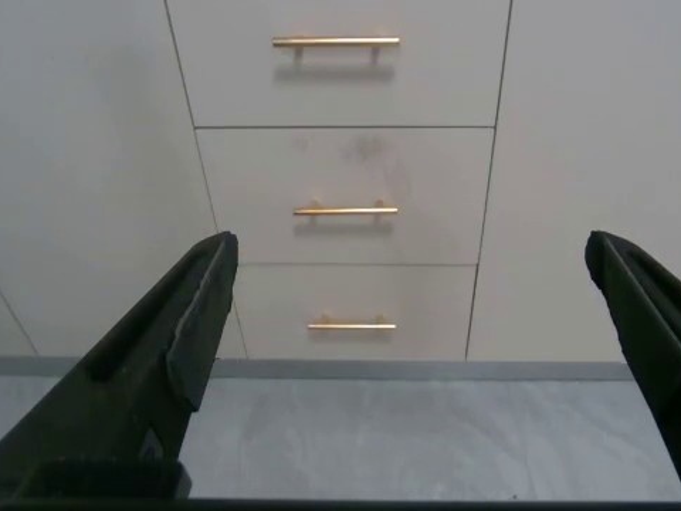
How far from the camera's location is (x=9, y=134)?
69.1 cm

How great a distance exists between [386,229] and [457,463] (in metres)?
0.439

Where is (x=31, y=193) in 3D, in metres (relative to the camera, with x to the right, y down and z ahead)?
(-0.474, -0.096, 0.750)

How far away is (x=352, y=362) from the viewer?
92.6cm

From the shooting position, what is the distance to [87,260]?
2.702ft

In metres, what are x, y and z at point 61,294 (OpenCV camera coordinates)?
(-0.504, 0.071, 0.880)

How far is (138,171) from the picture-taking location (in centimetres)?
70.7

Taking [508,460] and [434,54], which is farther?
[508,460]

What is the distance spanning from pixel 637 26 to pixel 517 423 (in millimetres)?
675

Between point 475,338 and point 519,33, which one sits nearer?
point 519,33

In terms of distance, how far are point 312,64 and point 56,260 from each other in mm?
567

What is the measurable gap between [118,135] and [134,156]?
0.034 meters

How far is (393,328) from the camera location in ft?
2.713

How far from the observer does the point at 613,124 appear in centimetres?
60.2

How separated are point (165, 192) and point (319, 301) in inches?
12.11

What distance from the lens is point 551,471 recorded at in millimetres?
772

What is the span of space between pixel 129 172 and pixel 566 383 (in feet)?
2.849

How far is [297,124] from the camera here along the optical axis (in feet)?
2.113

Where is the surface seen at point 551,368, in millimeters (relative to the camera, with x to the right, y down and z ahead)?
(414, 222, 874)

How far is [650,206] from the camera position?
65.7 cm

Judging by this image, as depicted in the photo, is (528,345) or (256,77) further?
(528,345)
